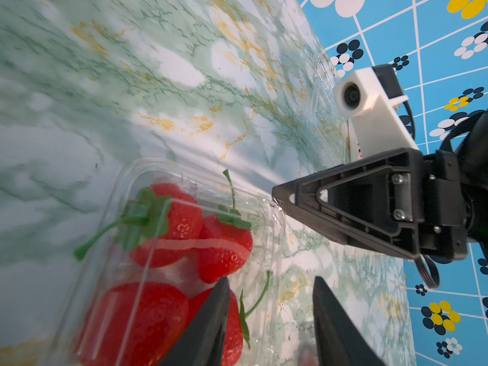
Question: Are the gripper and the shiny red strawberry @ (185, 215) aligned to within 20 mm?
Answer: No.

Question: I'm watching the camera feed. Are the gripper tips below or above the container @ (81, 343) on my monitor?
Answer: Above.

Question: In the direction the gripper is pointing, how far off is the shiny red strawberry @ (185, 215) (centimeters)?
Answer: 3.9 cm.

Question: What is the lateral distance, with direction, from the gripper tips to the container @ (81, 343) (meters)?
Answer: 0.086 m left.

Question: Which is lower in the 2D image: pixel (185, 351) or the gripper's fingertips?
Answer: Pixel (185, 351).

